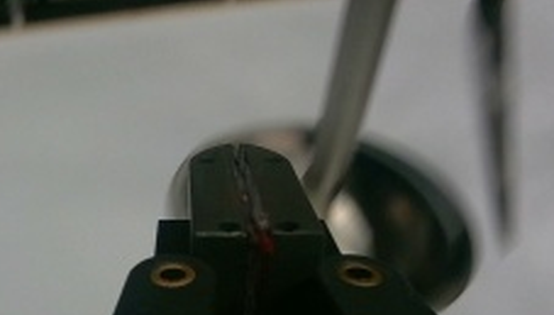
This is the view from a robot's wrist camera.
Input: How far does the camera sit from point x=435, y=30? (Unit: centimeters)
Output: 48.8 cm
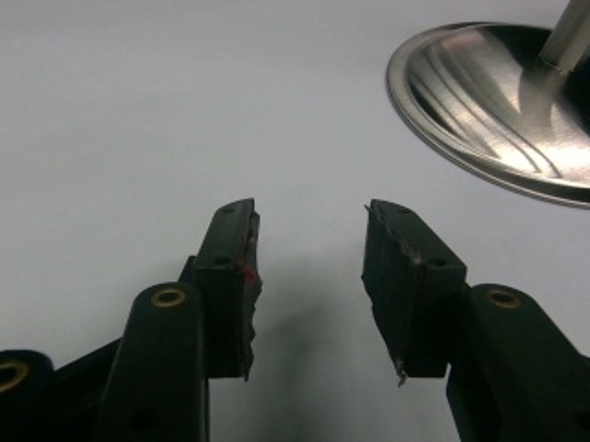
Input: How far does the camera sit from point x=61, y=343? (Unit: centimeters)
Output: 11.4 cm
